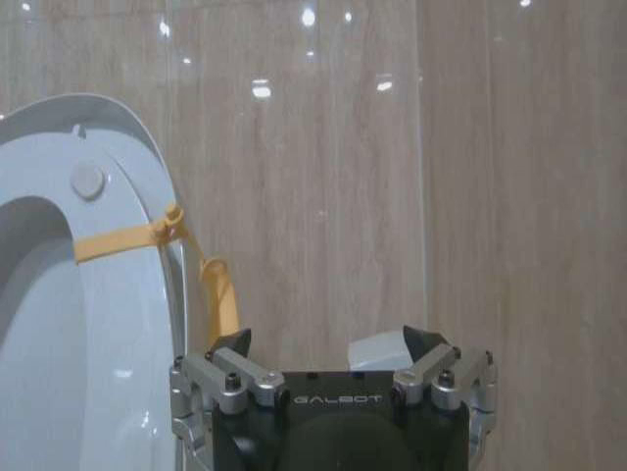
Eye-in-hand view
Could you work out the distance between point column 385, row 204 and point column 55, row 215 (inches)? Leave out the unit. 16.8
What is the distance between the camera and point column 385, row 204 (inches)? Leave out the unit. 20.6
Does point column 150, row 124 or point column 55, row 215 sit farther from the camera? point column 150, row 124
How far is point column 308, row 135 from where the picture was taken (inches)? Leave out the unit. 21.5
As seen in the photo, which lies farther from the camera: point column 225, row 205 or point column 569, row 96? point column 225, row 205
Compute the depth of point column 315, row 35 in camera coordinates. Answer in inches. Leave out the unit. 22.1
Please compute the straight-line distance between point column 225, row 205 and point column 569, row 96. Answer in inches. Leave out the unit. 18.4
